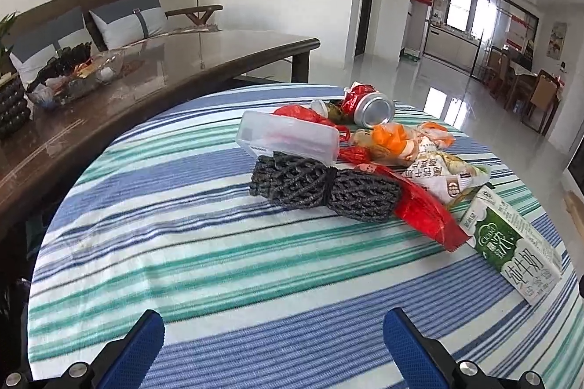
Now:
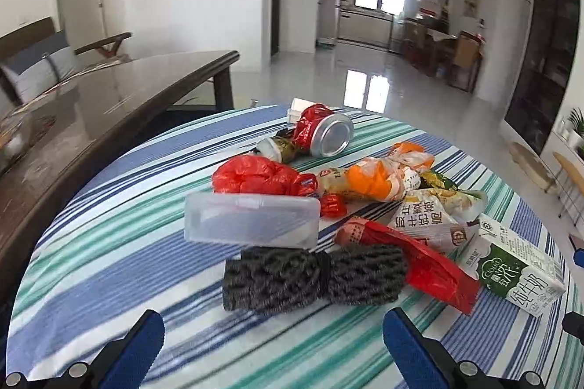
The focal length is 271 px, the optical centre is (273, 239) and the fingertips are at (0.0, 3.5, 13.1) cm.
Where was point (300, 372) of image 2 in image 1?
[292, 253]
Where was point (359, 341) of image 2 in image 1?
[349, 247]
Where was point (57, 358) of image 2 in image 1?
[104, 211]
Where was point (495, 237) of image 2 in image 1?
[493, 204]
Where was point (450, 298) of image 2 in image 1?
[436, 233]
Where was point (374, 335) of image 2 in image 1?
[364, 248]
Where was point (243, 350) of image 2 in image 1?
[253, 226]
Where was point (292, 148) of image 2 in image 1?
[338, 112]
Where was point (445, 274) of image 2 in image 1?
[435, 212]
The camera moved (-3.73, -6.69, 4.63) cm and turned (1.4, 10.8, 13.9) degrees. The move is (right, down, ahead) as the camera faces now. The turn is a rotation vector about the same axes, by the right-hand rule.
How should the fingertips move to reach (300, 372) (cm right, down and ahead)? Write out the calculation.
In image 1: (292, 253)
Lens distortion: too large to triangulate
Depth by eye ≈ 15.2 cm
Right of the camera ≈ 1.6 cm
Down from the camera ≈ 8.2 cm
From the fingertips = (right, down, depth) - fingertips = (1.6, 8.2, 15.2) - (0.0, 3.5, 13.1) = (1.6, 4.7, 2.1) cm
Between the fingers? no
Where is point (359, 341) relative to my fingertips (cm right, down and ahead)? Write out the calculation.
In image 1: (349, 247)
Lens distortion: too large to triangulate
Depth by eye ≈ 16.6 cm
Right of the camera ≈ 5.8 cm
Down from the camera ≈ 6.8 cm
From the fingertips = (right, down, depth) - fingertips = (5.8, 6.8, 16.6) - (0.0, 3.5, 13.1) = (5.8, 3.3, 3.5) cm
Between the fingers? no
